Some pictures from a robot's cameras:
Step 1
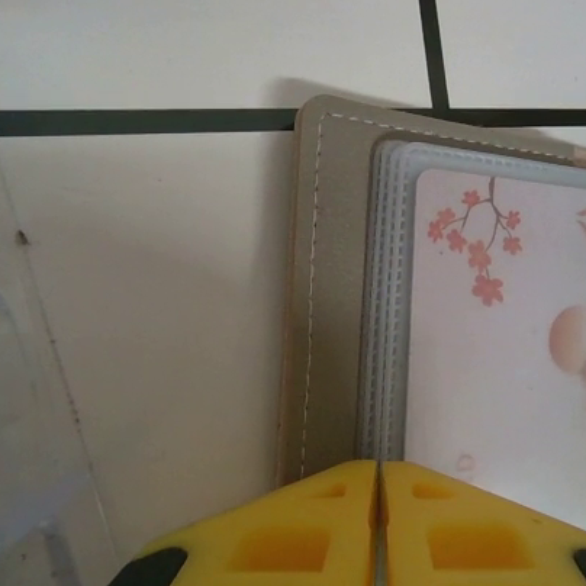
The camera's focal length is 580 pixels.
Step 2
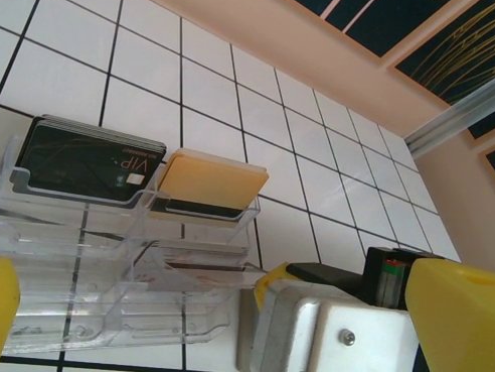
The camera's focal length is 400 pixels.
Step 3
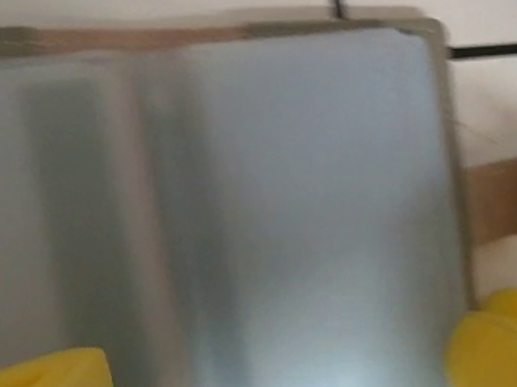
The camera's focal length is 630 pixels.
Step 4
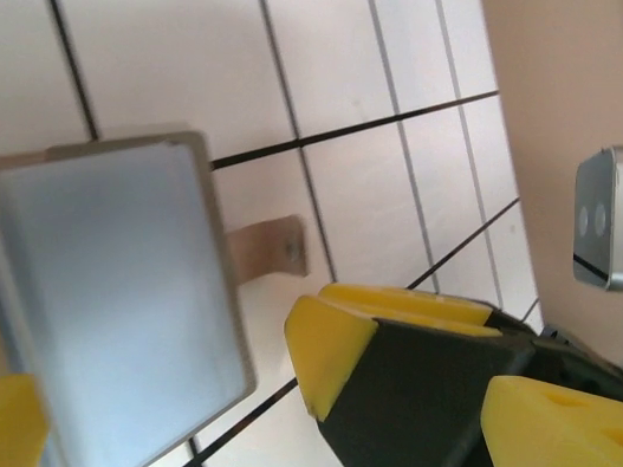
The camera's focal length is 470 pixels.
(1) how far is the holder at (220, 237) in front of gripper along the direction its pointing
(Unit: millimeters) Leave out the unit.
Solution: 88
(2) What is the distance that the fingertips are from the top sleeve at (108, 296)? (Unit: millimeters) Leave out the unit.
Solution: 66
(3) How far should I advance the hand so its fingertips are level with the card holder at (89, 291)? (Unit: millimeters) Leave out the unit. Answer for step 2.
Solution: 152
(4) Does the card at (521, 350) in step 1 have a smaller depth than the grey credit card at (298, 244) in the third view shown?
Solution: Yes
